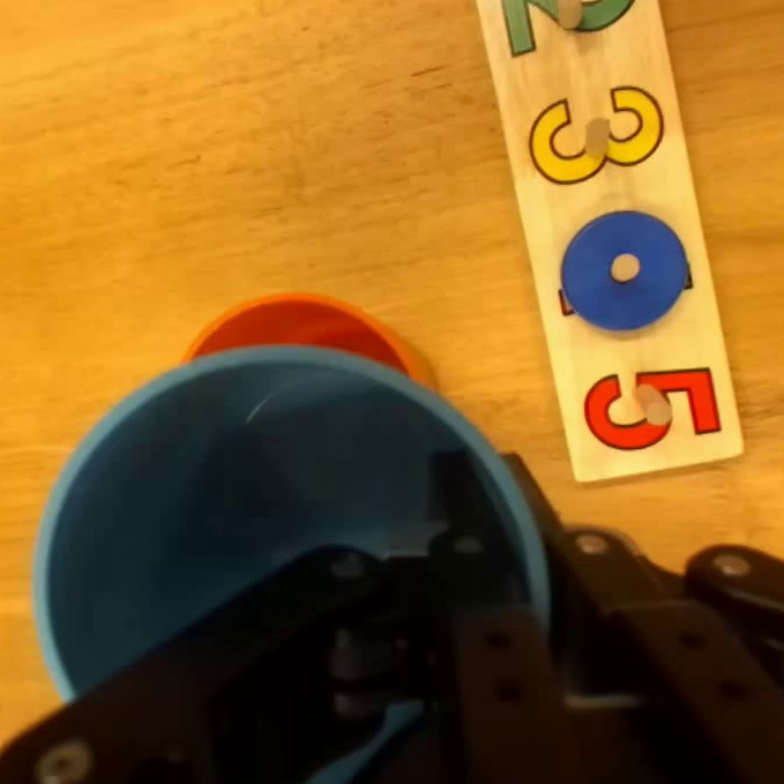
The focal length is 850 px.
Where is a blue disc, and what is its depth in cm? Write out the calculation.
Position in the image: (596, 284)
Opposite edges: (560, 271), (689, 271)
Span in pixels = 689 - 560 = 129 px
Physical span: about 3.9 cm
Distance = focal length * physical span / span in pixels = 850 * 3.9 / 129 = 25.7 cm
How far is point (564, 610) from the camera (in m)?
0.124
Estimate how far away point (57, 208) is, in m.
0.342
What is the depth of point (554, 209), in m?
0.282
